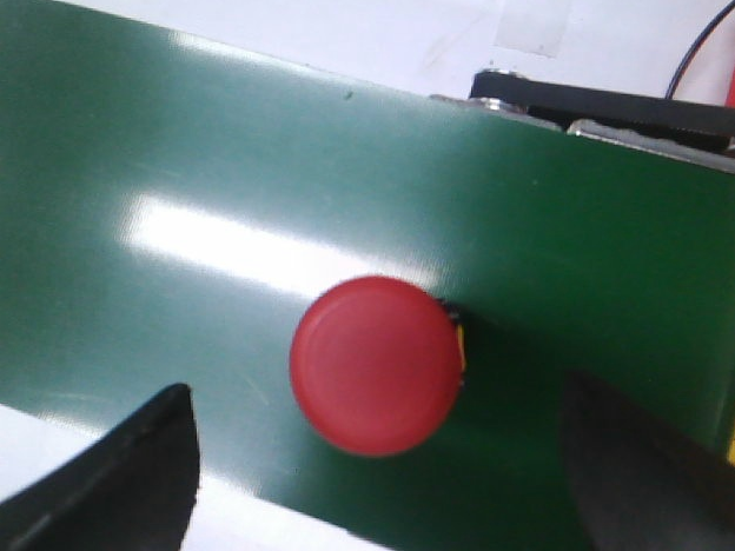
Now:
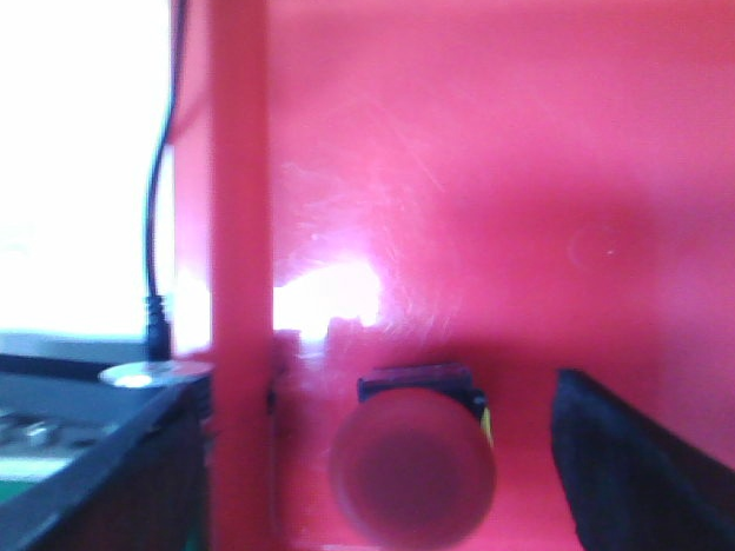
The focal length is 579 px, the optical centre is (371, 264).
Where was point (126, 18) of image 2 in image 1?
out of view
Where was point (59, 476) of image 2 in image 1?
on the gripper
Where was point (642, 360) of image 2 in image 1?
out of view
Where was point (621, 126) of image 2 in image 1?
out of view
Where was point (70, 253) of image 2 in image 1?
[579, 67]
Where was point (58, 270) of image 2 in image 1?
[565, 77]
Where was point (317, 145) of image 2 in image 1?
out of view
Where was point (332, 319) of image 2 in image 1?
out of view
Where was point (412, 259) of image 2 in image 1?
out of view
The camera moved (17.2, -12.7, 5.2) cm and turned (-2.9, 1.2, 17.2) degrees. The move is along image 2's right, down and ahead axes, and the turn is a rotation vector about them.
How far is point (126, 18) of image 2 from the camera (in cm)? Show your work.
Match in image 1: out of view, so can't triangulate
Estimated depth ~ 21.7 cm
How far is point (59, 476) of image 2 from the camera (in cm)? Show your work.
Match in image 1: it moves with the camera, so can't triangulate
Estimated depth ~ 8.2 cm
